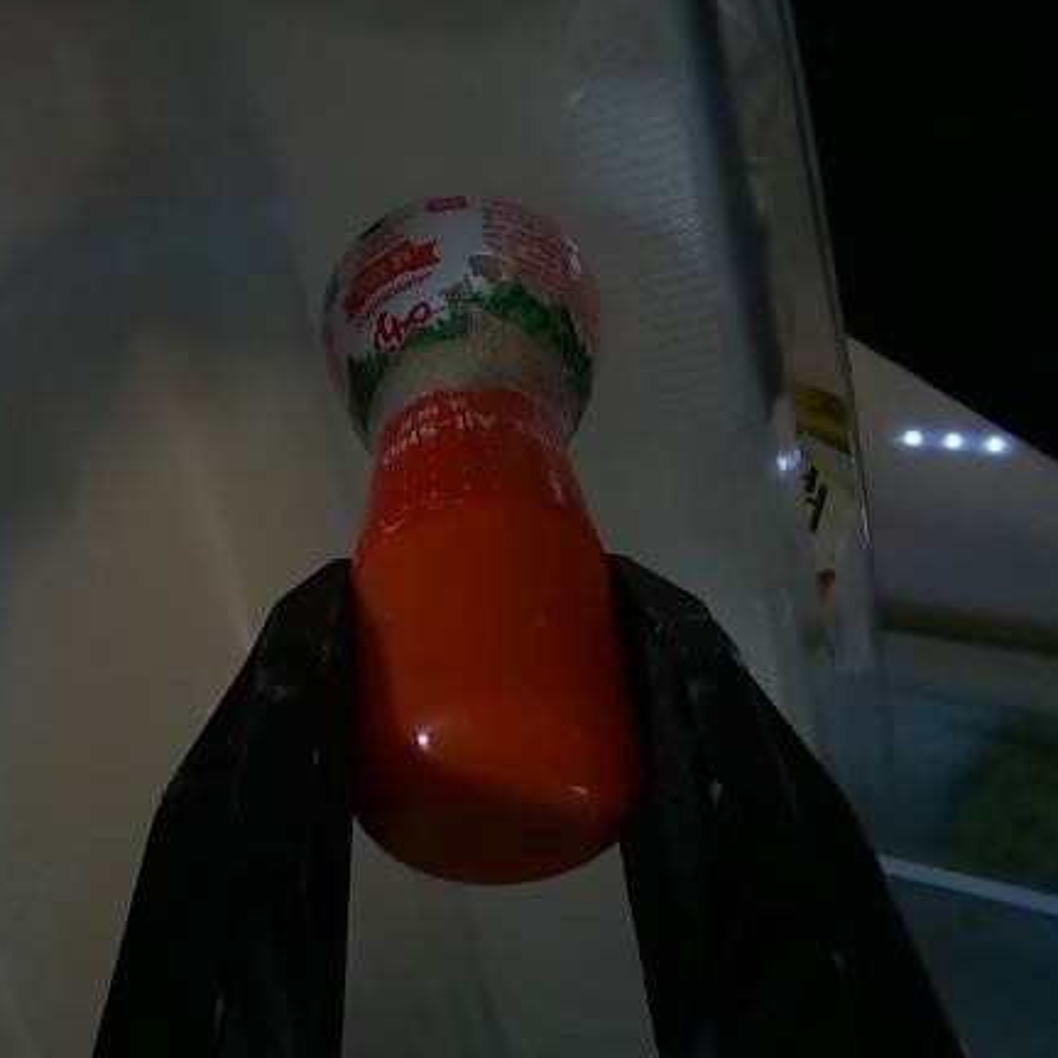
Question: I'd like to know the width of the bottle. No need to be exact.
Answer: Probably around 2 cm.

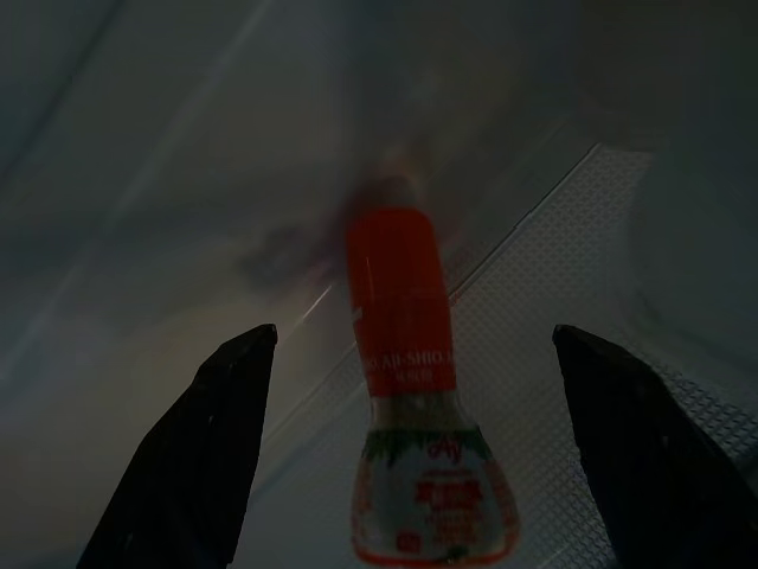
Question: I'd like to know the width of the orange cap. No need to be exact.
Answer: Probably around 3 cm.

